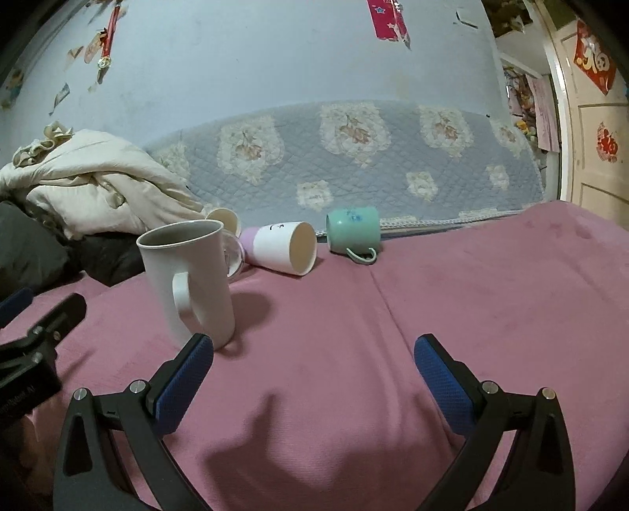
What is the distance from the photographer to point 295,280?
34.2 centimetres

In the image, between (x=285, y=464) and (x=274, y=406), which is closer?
(x=285, y=464)

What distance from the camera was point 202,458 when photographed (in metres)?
0.103

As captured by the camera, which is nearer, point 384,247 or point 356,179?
point 384,247

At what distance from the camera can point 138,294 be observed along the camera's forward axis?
0.298 m

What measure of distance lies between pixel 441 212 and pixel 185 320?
0.625 m

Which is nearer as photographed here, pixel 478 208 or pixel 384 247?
pixel 384 247

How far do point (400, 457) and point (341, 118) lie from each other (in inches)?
27.25

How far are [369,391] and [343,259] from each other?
0.283 metres

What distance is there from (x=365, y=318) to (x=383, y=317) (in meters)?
0.025

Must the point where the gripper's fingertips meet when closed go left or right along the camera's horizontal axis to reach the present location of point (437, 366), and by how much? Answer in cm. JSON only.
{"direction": "right", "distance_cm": 4.9}

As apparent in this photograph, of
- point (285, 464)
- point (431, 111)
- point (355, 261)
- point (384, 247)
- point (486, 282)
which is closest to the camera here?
point (285, 464)

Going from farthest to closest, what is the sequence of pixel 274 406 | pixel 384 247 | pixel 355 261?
pixel 384 247
pixel 355 261
pixel 274 406

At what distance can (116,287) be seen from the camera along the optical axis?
0.324 m

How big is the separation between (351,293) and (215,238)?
0.195 metres

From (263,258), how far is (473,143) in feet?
2.309

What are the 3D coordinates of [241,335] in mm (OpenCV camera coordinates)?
(-72, 70, 228)

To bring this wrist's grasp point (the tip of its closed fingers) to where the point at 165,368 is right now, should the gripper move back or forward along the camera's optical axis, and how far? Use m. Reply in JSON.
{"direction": "back", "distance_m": 0.055}

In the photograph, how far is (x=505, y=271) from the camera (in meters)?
0.276

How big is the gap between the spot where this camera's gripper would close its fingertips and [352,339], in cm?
11.2

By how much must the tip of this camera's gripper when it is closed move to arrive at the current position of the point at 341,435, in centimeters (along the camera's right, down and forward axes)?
(1.7, 7.5, 0.0)

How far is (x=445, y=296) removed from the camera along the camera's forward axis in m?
0.262

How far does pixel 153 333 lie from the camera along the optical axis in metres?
0.215

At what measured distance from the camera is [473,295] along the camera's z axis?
0.245m

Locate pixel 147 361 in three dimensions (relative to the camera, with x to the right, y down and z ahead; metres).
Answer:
(-0.155, 0.090, 0.172)

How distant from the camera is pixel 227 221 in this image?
480 millimetres

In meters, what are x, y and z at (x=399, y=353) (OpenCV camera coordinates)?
(0.082, 0.085, 0.212)
